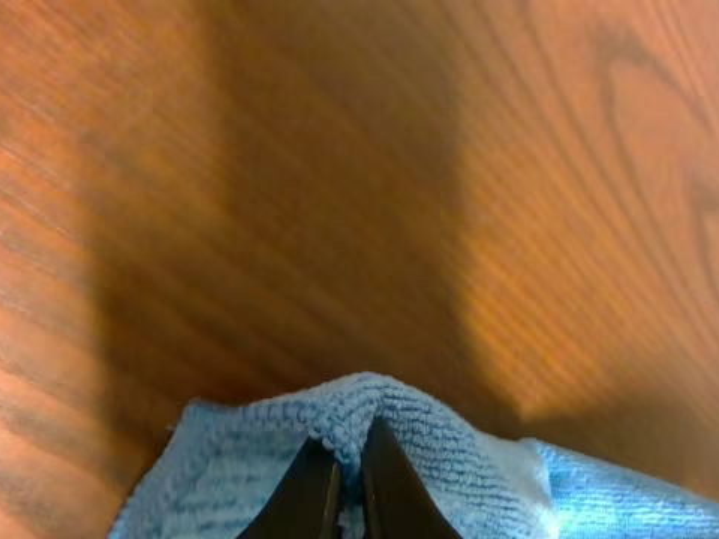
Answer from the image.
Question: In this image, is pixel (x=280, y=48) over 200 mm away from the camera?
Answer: Nope

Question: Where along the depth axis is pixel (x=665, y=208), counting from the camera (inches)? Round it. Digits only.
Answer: 10

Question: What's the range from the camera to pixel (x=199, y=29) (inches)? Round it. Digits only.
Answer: 5

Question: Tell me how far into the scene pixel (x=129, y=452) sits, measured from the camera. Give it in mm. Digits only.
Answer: 126

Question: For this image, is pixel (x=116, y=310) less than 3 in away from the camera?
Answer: Nope

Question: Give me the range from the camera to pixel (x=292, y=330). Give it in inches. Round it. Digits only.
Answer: 6

